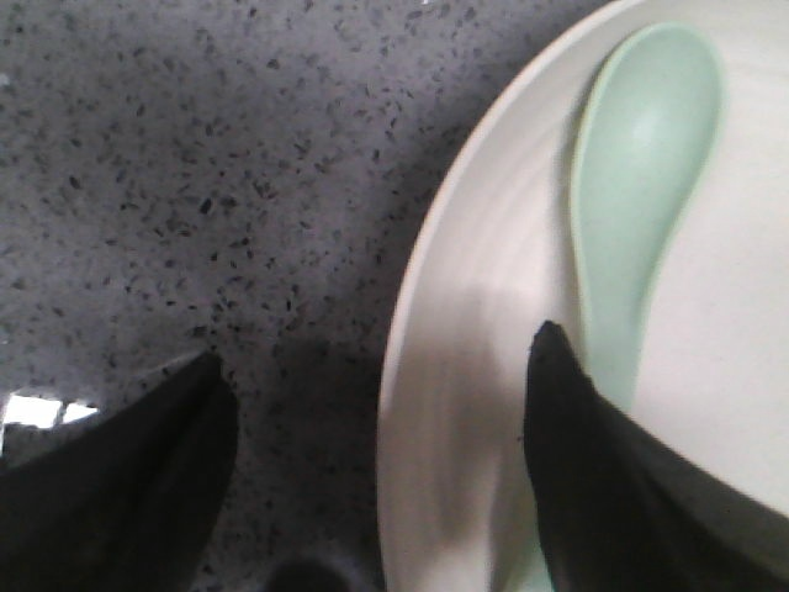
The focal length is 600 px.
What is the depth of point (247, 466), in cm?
13.5
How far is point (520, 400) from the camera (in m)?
0.148
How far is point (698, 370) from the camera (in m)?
0.165
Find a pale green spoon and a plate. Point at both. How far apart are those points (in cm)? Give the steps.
Pale green spoon: at (650, 120), depth ≈ 14.3 cm
Plate: at (488, 274), depth ≈ 13.9 cm
Difference across the image ≈ 5.3 cm
Depth difference = 14.3 - 13.9 = 0.4 cm
Distance = sqrt(difference across the image^2 + depth difference^2) = sqrt(5.3^2 + 0.4^2) = 5.3 cm
